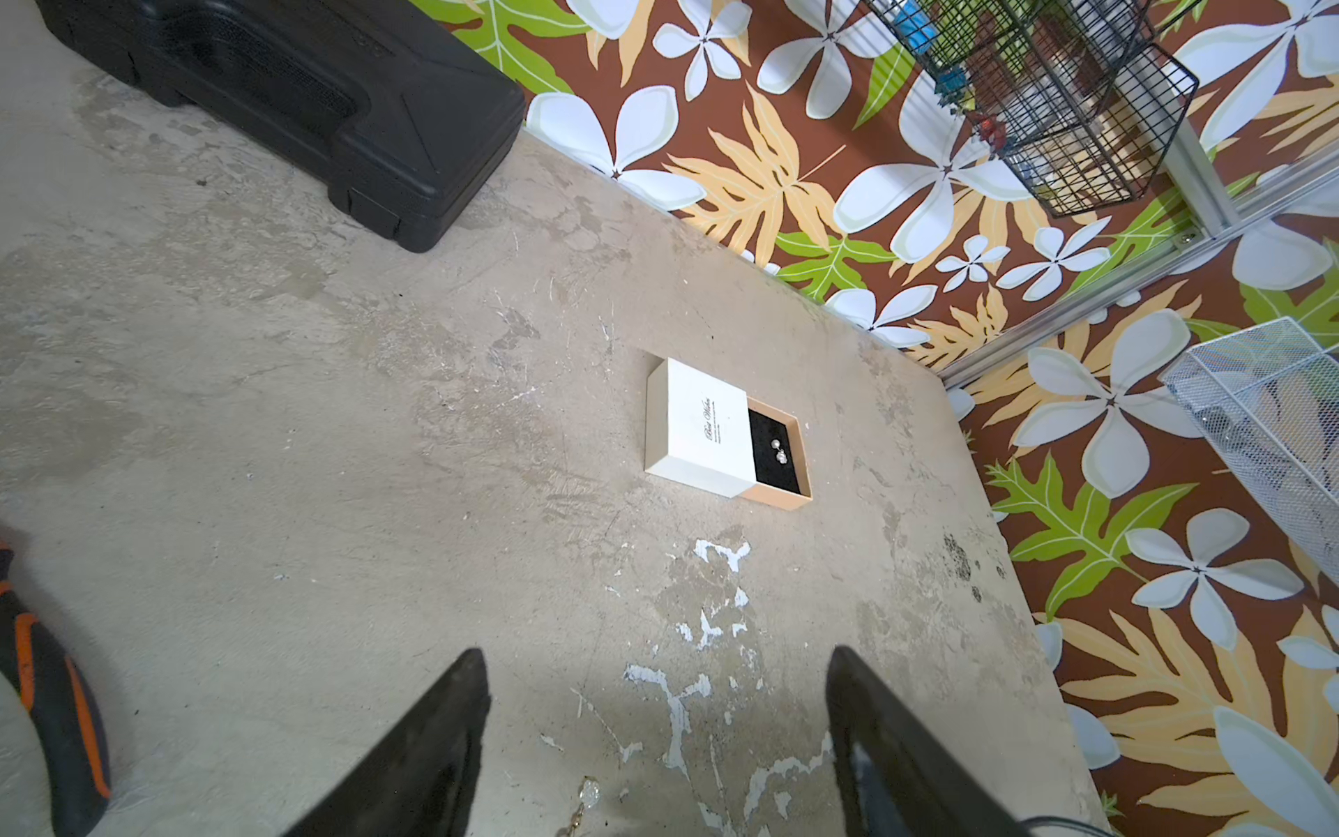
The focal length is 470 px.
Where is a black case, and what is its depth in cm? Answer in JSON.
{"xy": [346, 82], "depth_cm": 30.9}
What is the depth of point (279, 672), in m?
0.217
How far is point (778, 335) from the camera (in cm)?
60.2
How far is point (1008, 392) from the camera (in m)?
0.832
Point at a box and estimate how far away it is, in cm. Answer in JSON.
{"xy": [718, 437], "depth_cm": 40.0}
